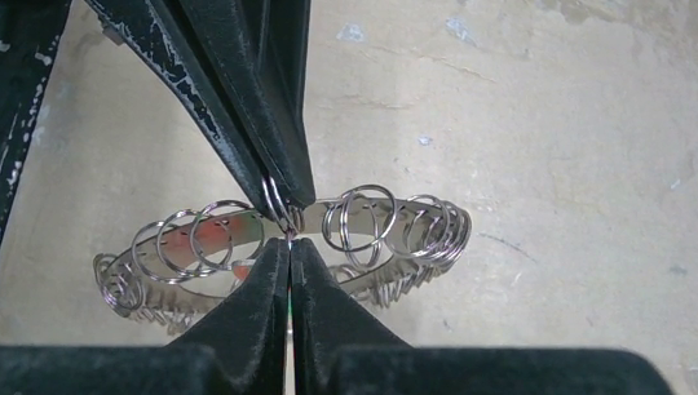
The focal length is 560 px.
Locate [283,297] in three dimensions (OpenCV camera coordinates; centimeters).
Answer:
(-1.2, 1.9, 10.4)

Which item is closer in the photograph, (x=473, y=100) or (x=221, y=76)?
(x=221, y=76)

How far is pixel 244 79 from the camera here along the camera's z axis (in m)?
0.135

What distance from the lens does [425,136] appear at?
1.104 feet

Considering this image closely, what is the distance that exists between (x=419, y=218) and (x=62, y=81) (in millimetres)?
249

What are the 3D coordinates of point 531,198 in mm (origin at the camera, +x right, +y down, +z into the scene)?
(104, 0, 331)

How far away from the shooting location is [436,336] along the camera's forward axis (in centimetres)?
29.4

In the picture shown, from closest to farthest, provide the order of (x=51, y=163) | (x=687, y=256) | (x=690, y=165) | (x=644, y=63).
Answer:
(x=51, y=163) → (x=687, y=256) → (x=690, y=165) → (x=644, y=63)

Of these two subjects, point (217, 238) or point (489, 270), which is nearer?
point (217, 238)

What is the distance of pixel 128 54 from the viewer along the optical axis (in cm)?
32.9

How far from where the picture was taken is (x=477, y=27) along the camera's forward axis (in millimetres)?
372

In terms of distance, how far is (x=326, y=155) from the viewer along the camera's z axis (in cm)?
32.4

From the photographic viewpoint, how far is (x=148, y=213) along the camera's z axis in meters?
0.296

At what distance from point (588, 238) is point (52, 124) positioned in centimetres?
31.1

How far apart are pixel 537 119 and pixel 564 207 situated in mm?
57

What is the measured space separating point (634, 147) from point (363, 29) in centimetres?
18.0

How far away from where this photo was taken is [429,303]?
300mm

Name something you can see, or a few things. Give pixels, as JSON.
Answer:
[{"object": "ring", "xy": [385, 229]}]
